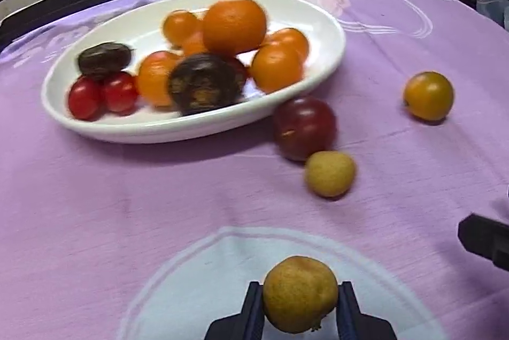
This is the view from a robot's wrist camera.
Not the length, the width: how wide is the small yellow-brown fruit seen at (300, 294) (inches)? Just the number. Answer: 1.0
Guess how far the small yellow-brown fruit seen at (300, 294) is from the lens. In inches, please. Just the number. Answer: 4.2
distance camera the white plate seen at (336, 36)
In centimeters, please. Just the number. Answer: 24.0
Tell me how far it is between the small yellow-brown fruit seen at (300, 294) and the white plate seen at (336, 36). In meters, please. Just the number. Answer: 0.218
